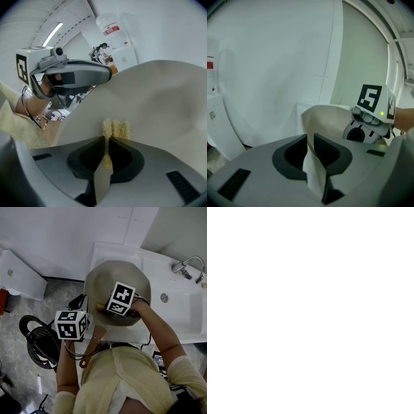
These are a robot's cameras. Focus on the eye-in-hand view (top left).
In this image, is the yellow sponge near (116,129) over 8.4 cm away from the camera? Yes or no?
Yes

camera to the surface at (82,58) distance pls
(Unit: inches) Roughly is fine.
It's 122 in away.

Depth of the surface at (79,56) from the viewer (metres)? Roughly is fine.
About 2.99 m.

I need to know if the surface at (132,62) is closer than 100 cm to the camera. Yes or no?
Yes

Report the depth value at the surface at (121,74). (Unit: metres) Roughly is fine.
0.11 m, roughly.

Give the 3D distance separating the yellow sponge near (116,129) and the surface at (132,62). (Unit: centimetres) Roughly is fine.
They're about 88 cm apart.

